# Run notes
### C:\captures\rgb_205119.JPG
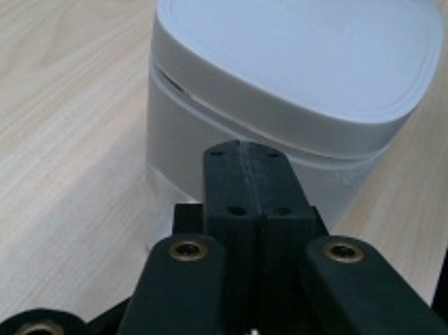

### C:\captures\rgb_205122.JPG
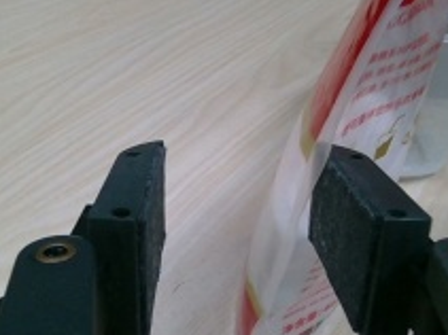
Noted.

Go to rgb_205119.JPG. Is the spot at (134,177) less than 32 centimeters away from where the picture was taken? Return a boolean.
True
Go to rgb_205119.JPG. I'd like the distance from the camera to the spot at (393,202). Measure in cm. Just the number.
24.8
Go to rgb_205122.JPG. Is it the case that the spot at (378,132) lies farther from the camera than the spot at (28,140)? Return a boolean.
False
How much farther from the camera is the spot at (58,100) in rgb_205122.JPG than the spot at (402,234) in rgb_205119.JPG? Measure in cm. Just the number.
9.7
